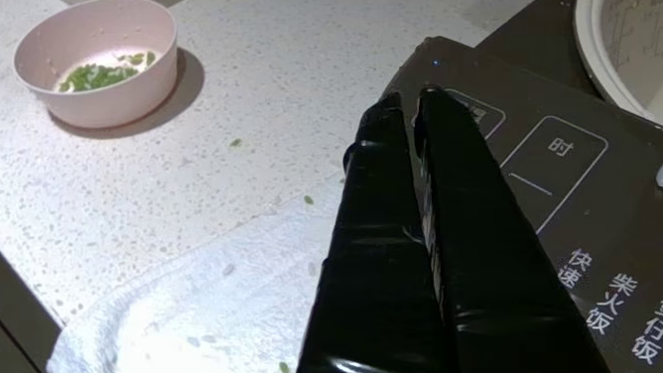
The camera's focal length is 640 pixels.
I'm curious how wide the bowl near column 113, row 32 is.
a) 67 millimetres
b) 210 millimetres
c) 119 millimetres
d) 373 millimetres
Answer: c) 119 millimetres
